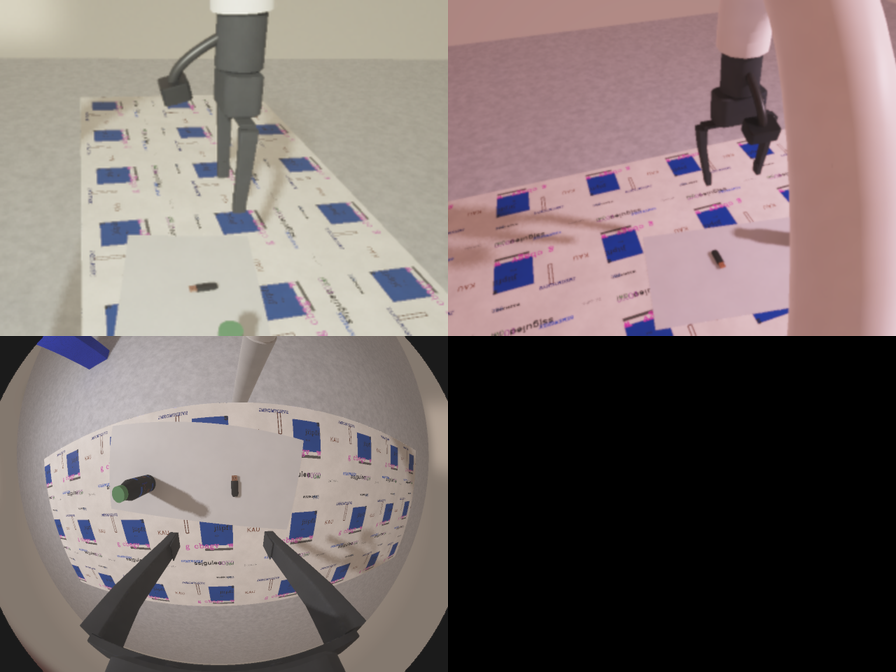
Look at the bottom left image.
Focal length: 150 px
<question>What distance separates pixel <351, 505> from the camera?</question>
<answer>roughly 363 mm</answer>
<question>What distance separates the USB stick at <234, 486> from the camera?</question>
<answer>roughly 337 mm</answer>
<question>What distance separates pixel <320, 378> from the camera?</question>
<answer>roughly 876 mm</answer>
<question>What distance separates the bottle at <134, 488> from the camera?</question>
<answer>roughly 250 mm</answer>
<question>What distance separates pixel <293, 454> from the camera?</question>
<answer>roughly 325 mm</answer>
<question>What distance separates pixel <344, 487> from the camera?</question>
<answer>roughly 347 mm</answer>
